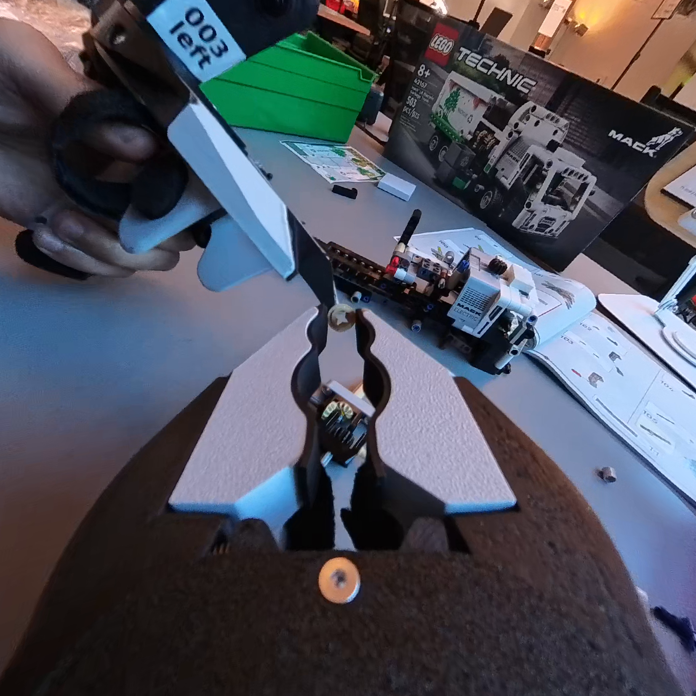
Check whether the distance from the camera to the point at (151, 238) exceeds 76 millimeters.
yep
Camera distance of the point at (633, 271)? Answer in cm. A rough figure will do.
about 116 centimeters
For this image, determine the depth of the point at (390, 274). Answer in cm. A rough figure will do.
about 27 centimeters
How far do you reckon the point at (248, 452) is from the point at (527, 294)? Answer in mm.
about 246 millimeters
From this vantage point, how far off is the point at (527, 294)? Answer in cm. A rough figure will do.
about 25 centimeters
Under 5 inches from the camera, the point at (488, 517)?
yep
